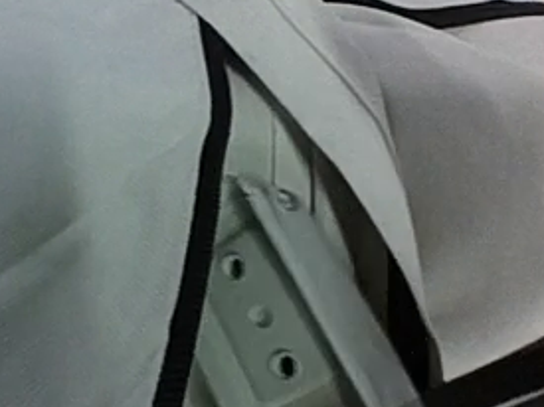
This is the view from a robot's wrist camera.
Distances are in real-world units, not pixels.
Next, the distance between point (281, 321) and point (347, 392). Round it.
2 centimeters

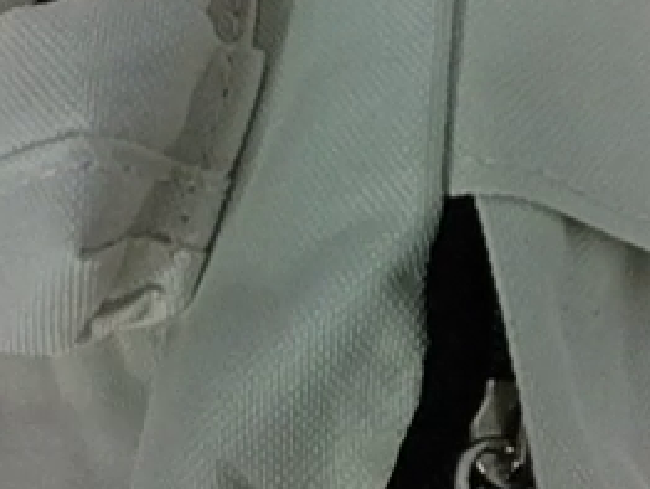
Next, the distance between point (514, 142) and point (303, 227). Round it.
3 centimeters

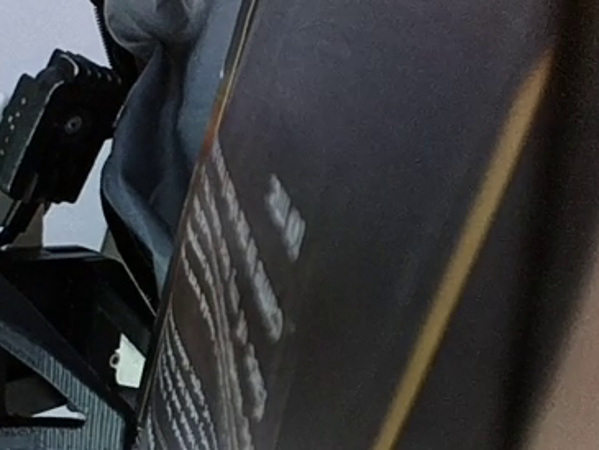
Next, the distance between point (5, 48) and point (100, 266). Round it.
46 centimeters

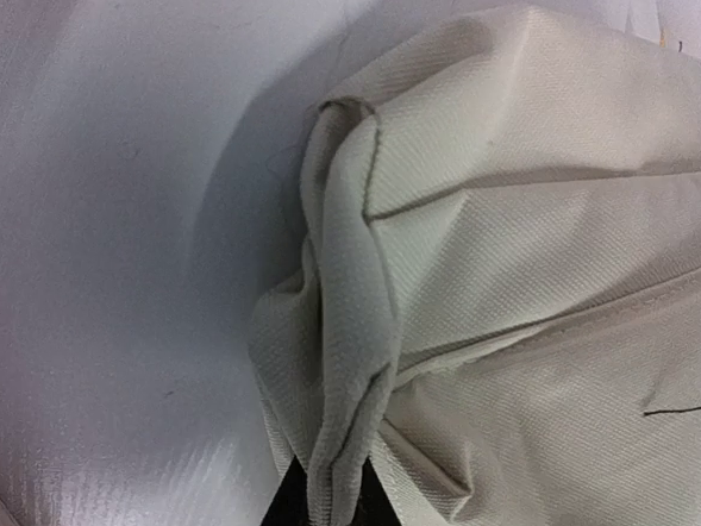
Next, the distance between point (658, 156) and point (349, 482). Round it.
21 centimeters

